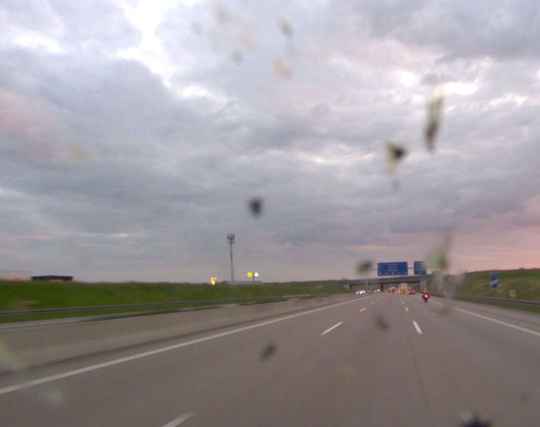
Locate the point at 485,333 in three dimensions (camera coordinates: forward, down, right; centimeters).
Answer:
(1469, 384, 714)

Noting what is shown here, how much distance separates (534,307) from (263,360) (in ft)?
80.6

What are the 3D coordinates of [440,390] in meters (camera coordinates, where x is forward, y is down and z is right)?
(6.57, 2.55, 2.49)

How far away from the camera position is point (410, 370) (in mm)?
8377

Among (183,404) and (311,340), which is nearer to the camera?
(183,404)

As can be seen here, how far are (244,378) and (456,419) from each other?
13.9ft

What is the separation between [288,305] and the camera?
34.3 metres

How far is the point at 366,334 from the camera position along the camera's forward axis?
15872 mm

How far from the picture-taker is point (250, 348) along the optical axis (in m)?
13.1

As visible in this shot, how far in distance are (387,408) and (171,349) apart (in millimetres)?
8741

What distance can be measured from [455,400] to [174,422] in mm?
3536

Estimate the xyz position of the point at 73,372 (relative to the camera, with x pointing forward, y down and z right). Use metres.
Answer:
(10.16, 3.07, -3.63)

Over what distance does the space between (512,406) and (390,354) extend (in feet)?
17.9

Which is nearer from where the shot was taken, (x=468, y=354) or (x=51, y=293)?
(x=468, y=354)

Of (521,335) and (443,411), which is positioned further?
(521,335)

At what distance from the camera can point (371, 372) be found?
8.34m

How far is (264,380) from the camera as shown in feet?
26.9

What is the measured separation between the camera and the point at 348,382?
7.62 meters

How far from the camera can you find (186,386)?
794 centimetres

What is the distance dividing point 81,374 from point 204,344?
16.0ft

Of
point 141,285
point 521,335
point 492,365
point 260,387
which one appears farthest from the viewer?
point 141,285

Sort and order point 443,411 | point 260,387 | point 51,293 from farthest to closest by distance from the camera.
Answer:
1. point 51,293
2. point 260,387
3. point 443,411

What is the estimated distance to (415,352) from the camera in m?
10.8
